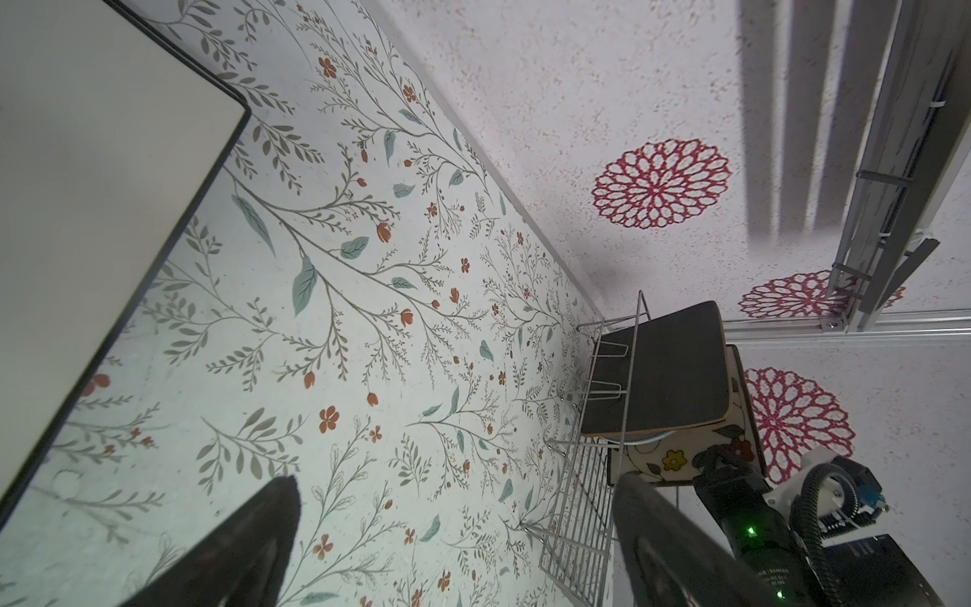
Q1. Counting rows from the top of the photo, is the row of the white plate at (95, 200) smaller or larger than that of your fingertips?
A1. smaller

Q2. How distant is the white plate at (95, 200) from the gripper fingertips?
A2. 7.6 in

